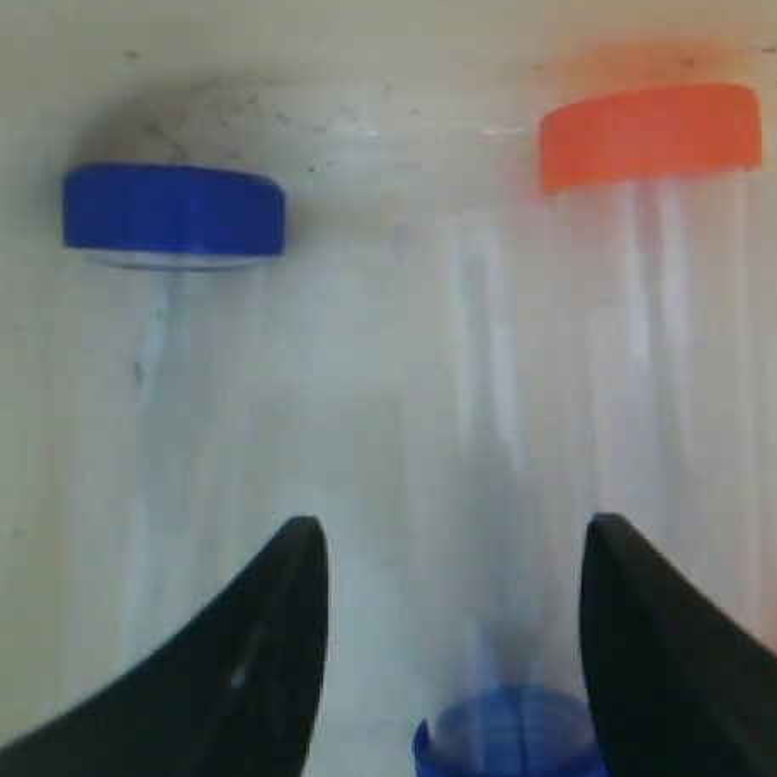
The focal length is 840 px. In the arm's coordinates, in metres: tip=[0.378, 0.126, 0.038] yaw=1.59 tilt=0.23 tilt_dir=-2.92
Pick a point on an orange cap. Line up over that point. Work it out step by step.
Orange cap: pixel (691, 130)
Spot straight below the gripper: (461, 511)
Gap right in the image ≈ 0.033 m
Gap up in the image ≈ 0.065 m
Image right, in the arm's axes = (cos(yaw), sin(yaw)) = (cos(1.59), sin(1.59)) = (-0.019, 1.000)
Image up, in the arm's axes = (-sin(yaw), cos(yaw)) = (-1.000, -0.019)
Move = gap right × image right + gap up × image up = 0.033 × (-0.019, 1.000) + 0.065 × (-1.000, -0.019) = (-0.066, 0.032) m
Goal = tip + move = (0.378, 0.126) + (-0.066, 0.032) = (0.312, 0.158) m
Length of the move = √((-0.066)² + 0.032²) = 0.073 m
Lined up to begin with (within 0.02 m)? 0.073 ≥ 0.02, so no
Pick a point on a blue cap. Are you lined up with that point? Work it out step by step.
Blue cap: pixel (119, 206)
Spot straight below the gripper: (461, 511)
Gap right in the image ≈ -0.051 m
Gap up in the image ≈ 0.051 m
Image right, in the arm's axes = (cos(yaw), sin(yaw)) = (cos(1.59), sin(1.59)) = (-0.019, 1.000)
Image up, in the arm's axes = (-sin(yaw), cos(yaw)) = (-1.000, -0.019)
Move = gap right × image right + gap up × image up = -0.051 × (-0.019, 1.000) + 0.051 × (-1.000, -0.019) = (-0.050, -0.052) m
Goal = tip + move = (0.378, 0.126) + (-0.050, -0.052) = (0.328, 0.074) m
Length of the move = √((-0.050)² + (-0.052)²) = 0.072 m
Lined up (within 0.02 m)? 0.072 ≥ 0.02, so no
